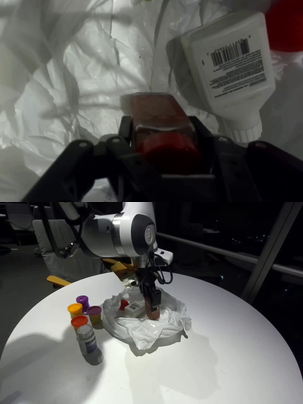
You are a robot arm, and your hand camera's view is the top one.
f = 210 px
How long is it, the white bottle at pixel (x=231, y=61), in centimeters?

9.0 centimeters

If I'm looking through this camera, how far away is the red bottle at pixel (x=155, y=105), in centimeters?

17.5 centimeters

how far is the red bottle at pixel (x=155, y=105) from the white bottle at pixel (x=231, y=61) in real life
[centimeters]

6.8 centimeters

